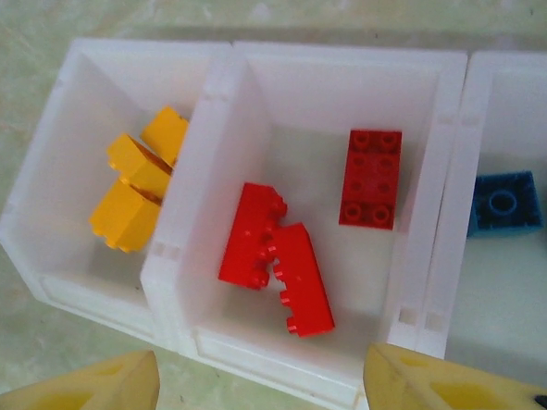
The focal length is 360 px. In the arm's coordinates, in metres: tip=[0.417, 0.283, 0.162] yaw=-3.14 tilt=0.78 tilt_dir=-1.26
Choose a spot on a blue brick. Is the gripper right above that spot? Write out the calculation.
Blue brick: at (505, 205)
Spot straight below the gripper: (325, 346)
Offset right in the image ≈ 0.107 m
Offset up in the image ≈ 0.073 m
Image right, in the arm's axes = (cos(yaw), sin(yaw)) = (cos(-3.14), sin(-3.14)) = (-1.000, -0.002)
Image up, in the arm's axes = (-sin(yaw), cos(yaw)) = (0.002, -1.000)
Move = offset right * image right + offset up * image up = 0.107 * (-1.000, -0.002) + 0.073 * (0.002, -1.000) = (-0.107, -0.073) m
Goal = tip + move = (0.417, 0.283) + (-0.107, -0.073) = (0.310, 0.210) m
Distance to move = sqrt((-0.107)^2 + (-0.073)^2) = 0.130 m
Lined up (within 0.02 m)? 0.130 >= 0.02, so no
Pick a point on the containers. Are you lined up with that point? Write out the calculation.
Containers: at (343, 51)
Spot straight below the gripper: (325, 346)
Offset right in the image ≈ 0.030 m
Offset up in the image ≈ 0.145 m
Image right, in the arm's axes = (cos(yaw), sin(yaw)) = (cos(-3.14), sin(-3.14)) = (-1.000, -0.002)
Image up, in the arm's axes = (-sin(yaw), cos(yaw)) = (0.002, -1.000)
Move = offset right * image right + offset up * image up = 0.030 * (-1.000, -0.002) + 0.145 * (0.002, -1.000) = (-0.030, -0.145) m
Goal = tip + move = (0.417, 0.283) + (-0.030, -0.145) = (0.387, 0.138) m
Distance to move = sqrt((-0.030)^2 + (-0.145)^2) = 0.148 m
Lined up (within 0.02 m)? 0.148 >= 0.02, so no
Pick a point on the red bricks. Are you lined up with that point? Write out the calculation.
Red bricks: at (275, 254)
Spot straight below the gripper: (325, 346)
Offset right in the image ≈ -0.022 m
Offset up in the image ≈ 0.054 m
Image right, in the arm's axes = (cos(yaw), sin(yaw)) = (cos(-3.14), sin(-3.14)) = (-1.000, -0.002)
Image up, in the arm's axes = (-sin(yaw), cos(yaw)) = (0.002, -1.000)
Move = offset right * image right + offset up * image up = -0.022 * (-1.000, -0.002) + 0.054 * (0.002, -1.000) = (0.022, -0.054) m
Goal = tip + move = (0.417, 0.283) + (0.022, -0.054) = (0.439, 0.229) m
Distance to move = sqrt(0.022^2 + (-0.054)^2) = 0.058 m
Lined up (within 0.02 m)? 0.058 >= 0.02, so no
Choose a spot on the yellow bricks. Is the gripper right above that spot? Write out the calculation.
Yellow bricks: at (135, 185)
Spot straight below the gripper: (325, 346)
Offset right in the image ≈ -0.118 m
Offset up in the image ≈ 0.108 m
Image right, in the arm's axes = (cos(yaw), sin(yaw)) = (cos(-3.14), sin(-3.14)) = (-1.000, -0.002)
Image up, in the arm's axes = (-sin(yaw), cos(yaw)) = (0.002, -1.000)
Move = offset right * image right + offset up * image up = -0.118 * (-1.000, -0.002) + 0.108 * (0.002, -1.000) = (0.118, -0.108) m
Goal = tip + move = (0.417, 0.283) + (0.118, -0.108) = (0.535, 0.175) m
Distance to move = sqrt(0.118^2 + (-0.108)^2) = 0.160 m
Lined up (within 0.02 m)? 0.160 >= 0.02, so no
